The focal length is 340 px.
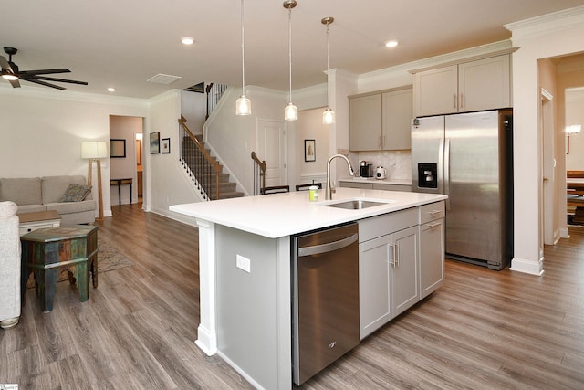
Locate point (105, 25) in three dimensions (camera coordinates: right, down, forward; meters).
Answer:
(-1.96, -1.79, 3.58)

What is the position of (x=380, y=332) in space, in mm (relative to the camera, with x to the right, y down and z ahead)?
(657, 1018, 2512)

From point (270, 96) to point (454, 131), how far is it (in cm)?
407

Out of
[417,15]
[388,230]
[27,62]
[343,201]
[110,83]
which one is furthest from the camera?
[110,83]

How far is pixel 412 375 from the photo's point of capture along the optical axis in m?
2.00

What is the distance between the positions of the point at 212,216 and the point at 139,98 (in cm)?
689

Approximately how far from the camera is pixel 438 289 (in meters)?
3.29

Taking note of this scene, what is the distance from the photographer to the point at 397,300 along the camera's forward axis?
259 centimetres

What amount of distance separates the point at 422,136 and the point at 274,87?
3482 mm

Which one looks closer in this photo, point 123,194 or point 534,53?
point 534,53

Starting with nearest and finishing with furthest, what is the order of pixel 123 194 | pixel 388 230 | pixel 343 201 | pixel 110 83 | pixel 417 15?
pixel 388 230 < pixel 343 201 < pixel 417 15 < pixel 110 83 < pixel 123 194

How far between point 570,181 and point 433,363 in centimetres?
808

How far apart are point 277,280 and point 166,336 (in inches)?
49.6

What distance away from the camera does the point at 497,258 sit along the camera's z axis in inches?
151

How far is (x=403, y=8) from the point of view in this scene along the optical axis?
10.8 ft

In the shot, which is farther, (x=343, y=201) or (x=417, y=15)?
(x=417, y=15)

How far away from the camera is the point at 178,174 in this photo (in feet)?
23.1

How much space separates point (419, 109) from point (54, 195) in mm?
6685

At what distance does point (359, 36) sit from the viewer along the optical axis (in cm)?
404

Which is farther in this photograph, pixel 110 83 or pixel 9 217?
pixel 110 83

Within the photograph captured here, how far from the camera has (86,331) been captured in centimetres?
256

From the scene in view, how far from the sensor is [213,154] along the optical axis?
8.16 meters

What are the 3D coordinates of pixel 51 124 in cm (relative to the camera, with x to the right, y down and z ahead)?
(-490, -143, 692)
